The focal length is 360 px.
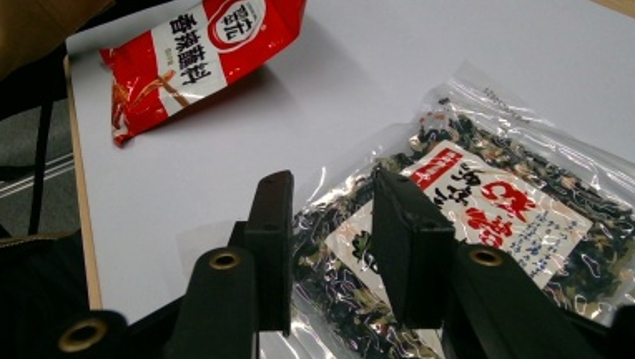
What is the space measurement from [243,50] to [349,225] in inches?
7.18

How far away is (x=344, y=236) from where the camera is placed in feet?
0.708

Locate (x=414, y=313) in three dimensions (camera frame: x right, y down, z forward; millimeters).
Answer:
(21, 29, 78)

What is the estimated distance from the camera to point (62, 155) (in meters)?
1.230

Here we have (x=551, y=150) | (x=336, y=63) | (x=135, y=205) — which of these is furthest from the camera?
(x=336, y=63)

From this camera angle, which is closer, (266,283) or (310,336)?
(266,283)

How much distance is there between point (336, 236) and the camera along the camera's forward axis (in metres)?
0.216

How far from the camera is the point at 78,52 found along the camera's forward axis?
405 mm

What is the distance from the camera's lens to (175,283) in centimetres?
22.7

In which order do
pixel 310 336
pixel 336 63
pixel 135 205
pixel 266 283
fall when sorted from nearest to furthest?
pixel 266 283, pixel 310 336, pixel 135 205, pixel 336 63

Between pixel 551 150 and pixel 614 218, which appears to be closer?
pixel 614 218

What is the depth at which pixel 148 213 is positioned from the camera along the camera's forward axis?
26.1cm

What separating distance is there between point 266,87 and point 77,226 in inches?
40.82

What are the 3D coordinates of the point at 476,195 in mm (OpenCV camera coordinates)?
(98, 10, 227)

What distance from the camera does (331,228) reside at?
0.220 m

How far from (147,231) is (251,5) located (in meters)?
0.215

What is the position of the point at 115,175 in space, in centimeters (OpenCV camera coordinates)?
(-16.5, -0.3, 28.7)

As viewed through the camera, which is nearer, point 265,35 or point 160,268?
point 160,268

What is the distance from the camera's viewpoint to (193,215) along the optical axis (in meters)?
0.256

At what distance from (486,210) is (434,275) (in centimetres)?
16.4

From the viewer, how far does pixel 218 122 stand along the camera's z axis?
1.025ft

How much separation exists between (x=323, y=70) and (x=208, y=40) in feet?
0.360

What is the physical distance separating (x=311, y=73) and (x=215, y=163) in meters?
0.129
